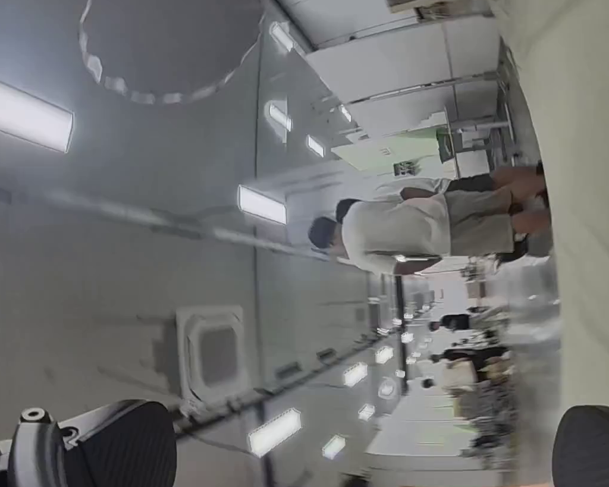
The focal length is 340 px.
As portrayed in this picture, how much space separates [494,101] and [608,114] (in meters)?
3.76

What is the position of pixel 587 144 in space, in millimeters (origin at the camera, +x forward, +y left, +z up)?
(412, -467, 172)

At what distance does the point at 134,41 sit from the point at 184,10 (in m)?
0.26

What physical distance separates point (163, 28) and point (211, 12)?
224mm

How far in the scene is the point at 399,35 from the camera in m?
2.43

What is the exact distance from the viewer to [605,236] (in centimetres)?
38.4

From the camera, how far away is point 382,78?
3076 millimetres

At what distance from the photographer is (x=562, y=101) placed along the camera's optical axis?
485 mm

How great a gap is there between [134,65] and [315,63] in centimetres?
196.5

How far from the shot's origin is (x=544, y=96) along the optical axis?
1.944ft

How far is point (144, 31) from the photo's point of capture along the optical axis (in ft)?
4.00

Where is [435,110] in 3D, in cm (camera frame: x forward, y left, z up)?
(364.2, -152.0, 161.6)

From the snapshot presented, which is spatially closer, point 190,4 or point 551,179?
point 551,179

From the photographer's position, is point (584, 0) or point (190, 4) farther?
point (190, 4)

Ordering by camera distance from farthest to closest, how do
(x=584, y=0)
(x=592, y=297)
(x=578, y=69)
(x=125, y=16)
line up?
1. (x=125, y=16)
2. (x=592, y=297)
3. (x=578, y=69)
4. (x=584, y=0)

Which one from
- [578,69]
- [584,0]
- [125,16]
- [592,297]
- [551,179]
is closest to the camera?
[584,0]

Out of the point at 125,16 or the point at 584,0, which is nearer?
the point at 584,0

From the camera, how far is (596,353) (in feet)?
1.37

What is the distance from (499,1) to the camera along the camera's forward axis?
737 millimetres

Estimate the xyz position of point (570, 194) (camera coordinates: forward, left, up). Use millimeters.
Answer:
(540, -539, 104)

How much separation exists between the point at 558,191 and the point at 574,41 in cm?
37.0

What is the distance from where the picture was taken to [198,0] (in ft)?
3.90

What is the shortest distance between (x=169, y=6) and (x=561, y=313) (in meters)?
1.79
